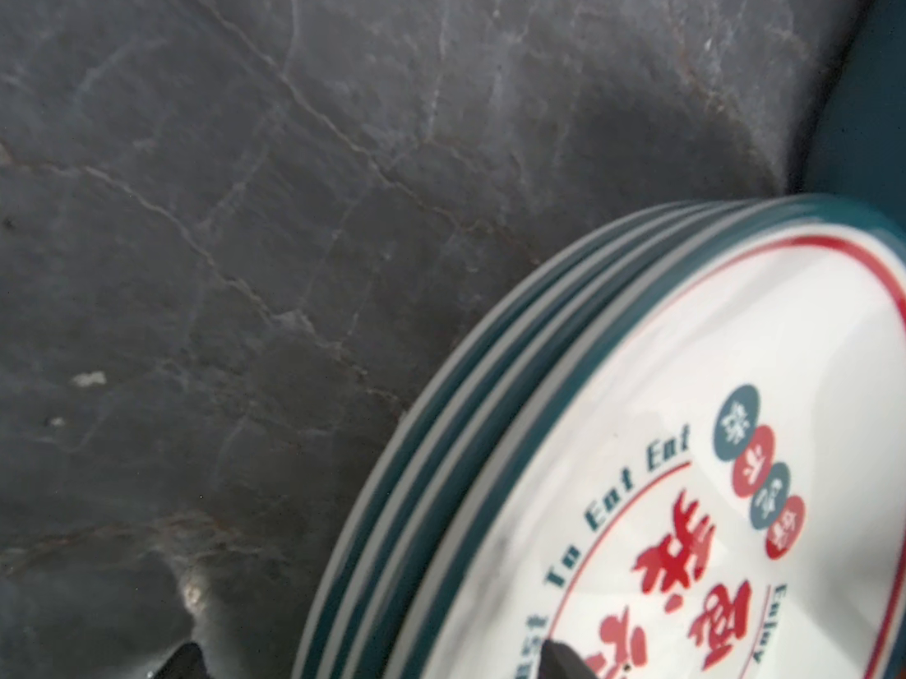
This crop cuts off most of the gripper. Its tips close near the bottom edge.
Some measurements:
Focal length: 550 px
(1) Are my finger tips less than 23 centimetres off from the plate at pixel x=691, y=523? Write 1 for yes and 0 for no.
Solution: 1
